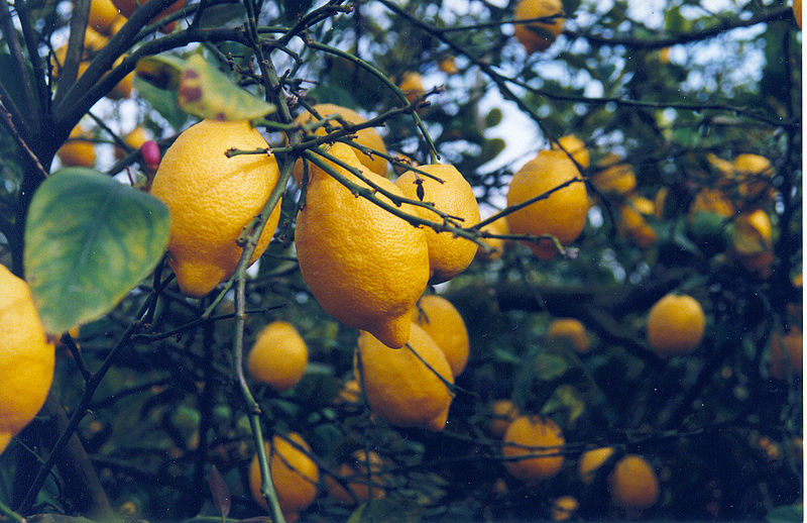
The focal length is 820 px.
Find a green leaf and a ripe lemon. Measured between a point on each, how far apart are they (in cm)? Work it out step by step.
Green leaf: pixel (90, 244), depth ≈ 32.2 cm
Ripe lemon: pixel (361, 254), depth ≈ 41.4 cm
Offset in the image plane ≈ 10.1 cm
Depth offset = 41.4 - 32.2 = 9.2 cm
Straight-line distance = sqrt(offset in the image plane^2 + depth offset^2) = sqrt(10.1^2 + 9.2^2) = 13.7 cm
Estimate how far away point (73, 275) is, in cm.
31.2
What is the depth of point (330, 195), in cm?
42.2
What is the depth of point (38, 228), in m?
0.32
